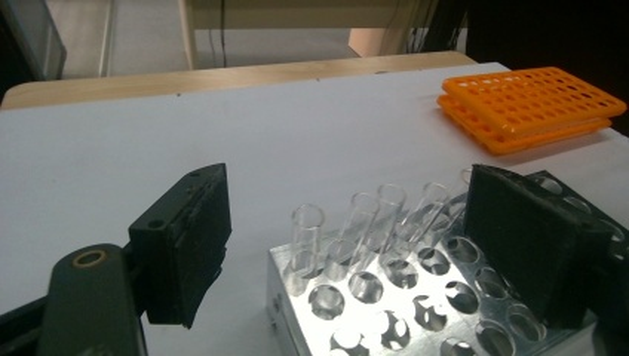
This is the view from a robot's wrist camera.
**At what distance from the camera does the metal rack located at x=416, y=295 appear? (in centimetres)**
about 16.7 cm

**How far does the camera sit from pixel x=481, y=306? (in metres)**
about 0.168 m

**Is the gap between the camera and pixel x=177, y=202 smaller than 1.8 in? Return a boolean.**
false

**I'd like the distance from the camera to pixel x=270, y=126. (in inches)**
about 15.2 in

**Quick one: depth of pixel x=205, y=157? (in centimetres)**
about 33.1 cm

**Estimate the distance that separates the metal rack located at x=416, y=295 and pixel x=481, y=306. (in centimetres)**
about 3.5 cm

